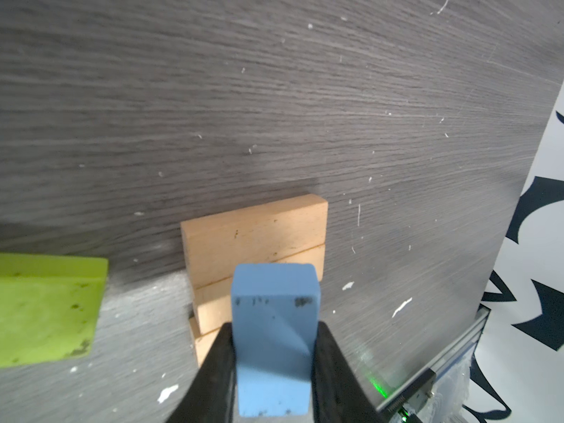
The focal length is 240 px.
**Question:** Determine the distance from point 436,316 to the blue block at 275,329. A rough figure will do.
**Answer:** 14 inches.

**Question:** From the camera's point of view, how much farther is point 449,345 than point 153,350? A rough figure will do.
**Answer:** 12 inches.

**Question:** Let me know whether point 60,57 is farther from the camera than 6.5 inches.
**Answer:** No.

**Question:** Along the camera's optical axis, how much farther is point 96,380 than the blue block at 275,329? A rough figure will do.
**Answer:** 1 inch.

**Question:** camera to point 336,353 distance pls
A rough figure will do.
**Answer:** 3 inches.

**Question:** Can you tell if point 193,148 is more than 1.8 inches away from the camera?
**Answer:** Yes.

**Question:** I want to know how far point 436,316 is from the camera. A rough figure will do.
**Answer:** 13 inches.

